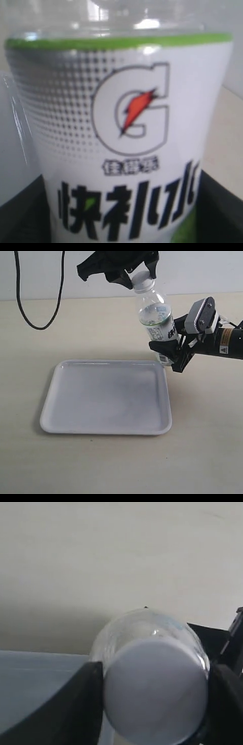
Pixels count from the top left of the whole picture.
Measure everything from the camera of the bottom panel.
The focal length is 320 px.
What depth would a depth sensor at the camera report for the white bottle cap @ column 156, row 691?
around 0.101 metres
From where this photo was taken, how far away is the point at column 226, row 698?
around 0.093 metres
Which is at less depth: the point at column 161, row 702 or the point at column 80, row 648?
the point at column 161, row 702
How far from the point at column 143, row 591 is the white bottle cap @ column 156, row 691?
around 0.250 metres
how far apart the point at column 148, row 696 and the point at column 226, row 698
around 0.022 metres
